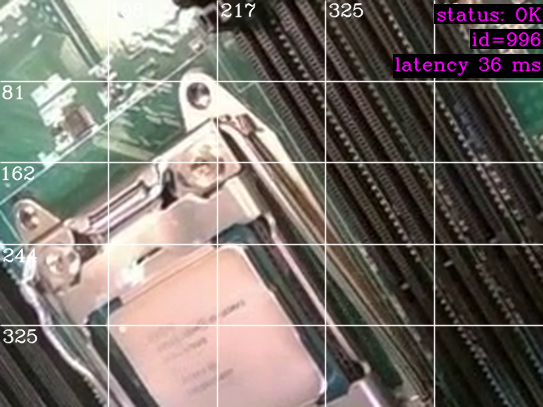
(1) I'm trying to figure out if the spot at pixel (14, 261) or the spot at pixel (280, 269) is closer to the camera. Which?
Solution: The spot at pixel (280, 269) is the nearer one.
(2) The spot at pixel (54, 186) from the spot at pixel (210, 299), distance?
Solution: Estimated: 4.7 centimetres.
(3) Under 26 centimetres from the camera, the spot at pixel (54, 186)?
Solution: yes
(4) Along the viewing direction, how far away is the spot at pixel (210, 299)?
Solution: Its depth is about 16.3 centimetres.
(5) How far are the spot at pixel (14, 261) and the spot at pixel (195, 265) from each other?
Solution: ~5.6 centimetres
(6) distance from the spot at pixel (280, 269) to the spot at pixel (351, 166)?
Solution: 2.6 centimetres or so.
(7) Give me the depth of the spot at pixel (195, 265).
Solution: Somewhere near 16.3 centimetres.
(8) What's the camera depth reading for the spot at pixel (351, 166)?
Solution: It's about 14.6 centimetres away.
